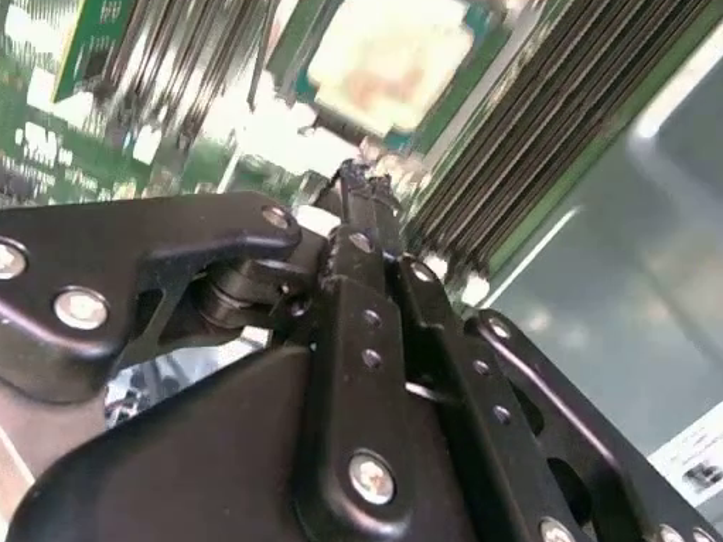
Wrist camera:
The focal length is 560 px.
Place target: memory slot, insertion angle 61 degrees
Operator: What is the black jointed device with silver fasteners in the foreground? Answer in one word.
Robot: Gripper
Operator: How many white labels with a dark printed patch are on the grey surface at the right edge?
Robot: There is one white label there.
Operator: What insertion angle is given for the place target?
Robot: 61 degrees
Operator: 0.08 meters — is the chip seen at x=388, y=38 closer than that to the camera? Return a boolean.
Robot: False
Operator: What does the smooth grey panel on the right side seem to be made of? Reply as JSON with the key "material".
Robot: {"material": "metal"}
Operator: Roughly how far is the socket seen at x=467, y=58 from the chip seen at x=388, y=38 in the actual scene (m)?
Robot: Roughly 0.03 meters in a straight line.
